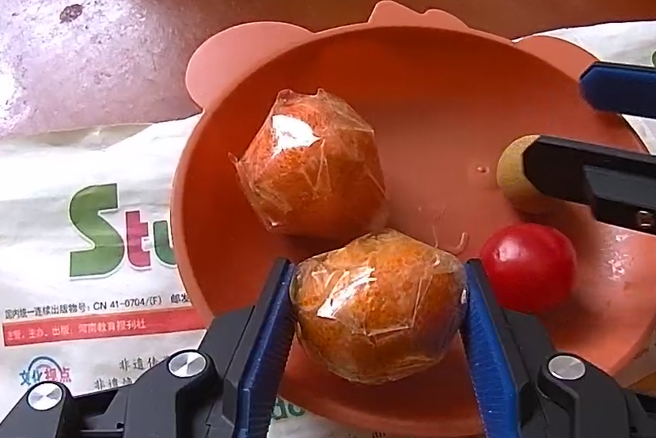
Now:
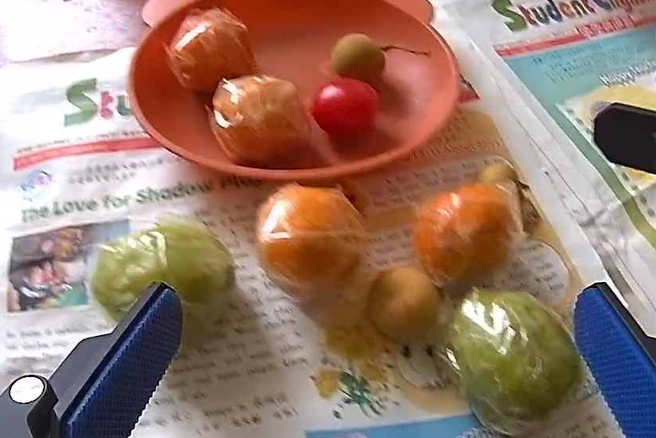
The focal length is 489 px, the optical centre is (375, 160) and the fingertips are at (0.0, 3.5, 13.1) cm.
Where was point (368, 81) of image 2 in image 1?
[555, 221]
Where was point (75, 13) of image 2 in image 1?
[78, 45]
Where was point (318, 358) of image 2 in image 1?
out of view
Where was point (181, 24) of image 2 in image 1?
[265, 120]
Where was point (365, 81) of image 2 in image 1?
[553, 223]
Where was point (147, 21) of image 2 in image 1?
[196, 91]
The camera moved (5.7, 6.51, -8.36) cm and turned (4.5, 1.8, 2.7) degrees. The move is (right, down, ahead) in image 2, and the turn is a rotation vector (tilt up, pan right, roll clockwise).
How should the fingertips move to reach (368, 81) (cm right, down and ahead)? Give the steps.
In image 1: (555, 221)
Lens distortion: small
Corrected for the turn = (555, 221) rotated by (-4.5, -1.8, -2.7) degrees = (543, 251)
Parallax in x = 543 - 368 = 175 px
Pixels from centre = 543 - 375 = 168 px
Depth = (focal length * move right - pixels from centre * move ahead) / parallax = (489 * 5.7 - 168 * (-8.36)) / 175 = (2787.3 - (-1404.48)) / 175 = 4191.78 / 175 = 24.0 cm
Right of the camera = (x - centre x) * depth / focal length = (368 - 375) * 24.0 / 489 = -0.3 cm
Down from the camera = (y - centre y) * depth / focal length = (81 - 160) * 24.0 / 489 = -3.9 cm
Offset = (right, down, depth) - fingertips = (-0.3, -3.9, 24.0) - (0.0, 3.5, 13.1) = (-0.3, -7.4, 10.9) cm
If I closed now, would that point be between the fingertips? no
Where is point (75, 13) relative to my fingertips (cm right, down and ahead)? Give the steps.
In image 1: (78, 45)
Lens distortion: too large to triangulate
Depth ≈ 26.2 cm
Right of the camera ≈ -19.4 cm
Down from the camera ≈ -9.4 cm
Offset = (right, down, depth) - fingertips = (-19.4, -9.4, 26.2) - (0.0, 3.5, 13.1) = (-19.4, -12.9, 13.1) cm
If I closed now, would that point be between the fingertips? no
